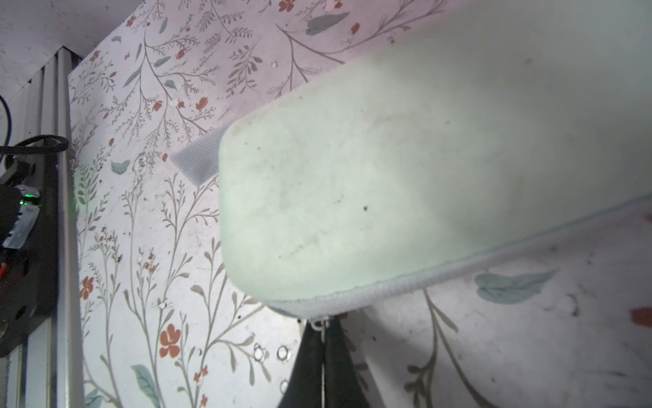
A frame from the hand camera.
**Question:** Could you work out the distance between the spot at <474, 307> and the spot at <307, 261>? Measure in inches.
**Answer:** 2.6 inches

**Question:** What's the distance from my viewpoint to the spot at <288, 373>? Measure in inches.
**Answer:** 3.9 inches

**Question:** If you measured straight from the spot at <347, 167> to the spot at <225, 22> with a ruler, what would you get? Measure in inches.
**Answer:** 8.5 inches

